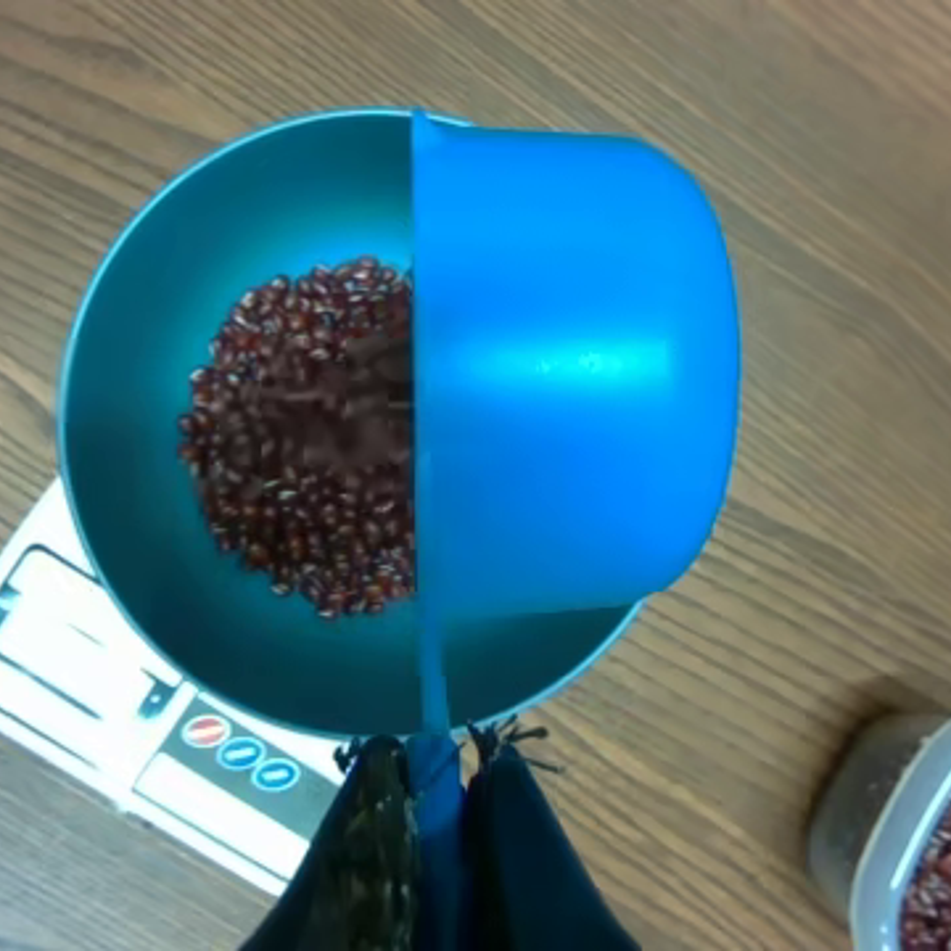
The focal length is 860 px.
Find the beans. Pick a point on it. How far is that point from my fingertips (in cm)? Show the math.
Where the fingertips would meet: at (463, 785), depth: about 9.5 cm
Beans: at (299, 453), depth: about 27.1 cm
Forward = object depth - fingertip depth = 27.1 - 9.5 = 17.6 cm
Right of the fingertips: about -5.2 cm
Down from the fingertips: about -4.1 cm
Straight-line distance = sqrt(forward^2 + right^2 + down^2) = sqrt(17.6^2 + (-5.2)^2 + (-4.1)^2) = 18.8 cm
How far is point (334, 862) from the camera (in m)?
0.065
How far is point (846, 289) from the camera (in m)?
0.363
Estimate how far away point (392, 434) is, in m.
0.275
